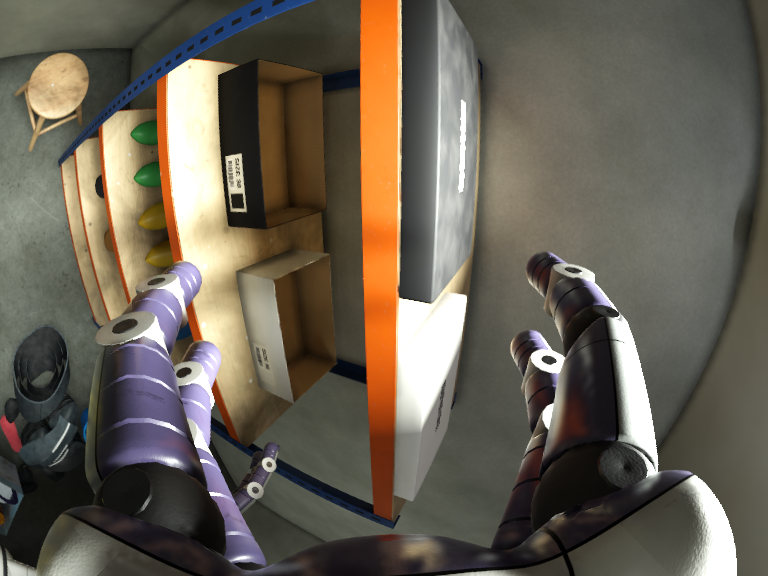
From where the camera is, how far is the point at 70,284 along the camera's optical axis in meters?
1.10

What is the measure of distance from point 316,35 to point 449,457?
1.40 metres

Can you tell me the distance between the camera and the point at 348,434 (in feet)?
3.99

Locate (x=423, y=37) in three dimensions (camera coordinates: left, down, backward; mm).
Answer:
(-35, -221, -223)

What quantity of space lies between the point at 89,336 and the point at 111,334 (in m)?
1.92

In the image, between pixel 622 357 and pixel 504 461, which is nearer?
pixel 622 357

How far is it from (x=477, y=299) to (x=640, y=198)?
46.2 cm

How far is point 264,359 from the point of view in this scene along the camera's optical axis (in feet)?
2.26

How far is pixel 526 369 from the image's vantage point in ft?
0.61

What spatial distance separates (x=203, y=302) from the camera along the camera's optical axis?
1.851 ft

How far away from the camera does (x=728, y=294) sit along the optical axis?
0.45 metres

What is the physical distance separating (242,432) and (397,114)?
0.78m

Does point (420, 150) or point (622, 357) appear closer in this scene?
point (622, 357)

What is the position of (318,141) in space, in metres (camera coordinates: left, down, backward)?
(0.142, -0.318, -0.640)

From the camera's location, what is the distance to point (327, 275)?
0.76m

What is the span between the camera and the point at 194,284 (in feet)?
0.56

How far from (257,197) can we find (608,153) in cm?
70.2

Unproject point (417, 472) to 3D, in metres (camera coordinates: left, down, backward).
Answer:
(-0.052, 0.289, -0.445)

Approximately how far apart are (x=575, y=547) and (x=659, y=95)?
0.79 metres

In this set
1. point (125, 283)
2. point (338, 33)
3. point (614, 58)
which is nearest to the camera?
point (614, 58)

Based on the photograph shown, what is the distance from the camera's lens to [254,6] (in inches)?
10.44

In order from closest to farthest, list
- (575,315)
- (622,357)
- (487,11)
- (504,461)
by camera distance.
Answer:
(622,357), (575,315), (487,11), (504,461)
